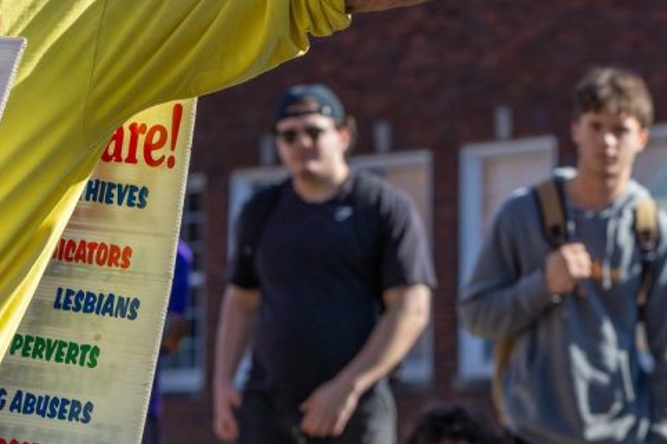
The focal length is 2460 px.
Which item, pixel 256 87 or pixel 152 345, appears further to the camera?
pixel 256 87

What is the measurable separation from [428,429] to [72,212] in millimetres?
3629

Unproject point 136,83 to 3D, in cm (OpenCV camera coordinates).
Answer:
(-31, -22, 389)

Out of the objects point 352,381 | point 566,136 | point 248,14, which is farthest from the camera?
point 566,136

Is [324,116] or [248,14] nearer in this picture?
[248,14]

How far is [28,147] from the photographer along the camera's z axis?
12.7ft

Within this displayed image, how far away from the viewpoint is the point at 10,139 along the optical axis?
384 centimetres

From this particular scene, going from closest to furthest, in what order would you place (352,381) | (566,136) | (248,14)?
(248,14) → (352,381) → (566,136)

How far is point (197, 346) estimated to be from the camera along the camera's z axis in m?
24.4

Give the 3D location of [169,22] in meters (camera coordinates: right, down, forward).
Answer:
(-0.25, -0.31, 3.82)

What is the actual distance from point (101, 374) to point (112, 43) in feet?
2.51

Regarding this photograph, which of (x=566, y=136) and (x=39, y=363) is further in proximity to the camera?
(x=566, y=136)

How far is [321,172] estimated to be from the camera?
9399 millimetres

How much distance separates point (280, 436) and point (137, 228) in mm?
5032

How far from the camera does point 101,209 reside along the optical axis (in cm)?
450

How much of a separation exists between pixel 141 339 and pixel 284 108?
17.0ft

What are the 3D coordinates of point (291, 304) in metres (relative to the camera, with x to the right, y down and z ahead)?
(-0.16, 0.32, 9.44)

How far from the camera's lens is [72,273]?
445cm

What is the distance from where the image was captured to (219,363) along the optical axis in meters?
10.1

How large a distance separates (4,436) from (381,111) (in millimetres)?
18157

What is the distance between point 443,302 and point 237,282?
12.1 metres

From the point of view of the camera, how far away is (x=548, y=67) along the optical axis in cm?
2120

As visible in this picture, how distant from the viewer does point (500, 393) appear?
8.66 m
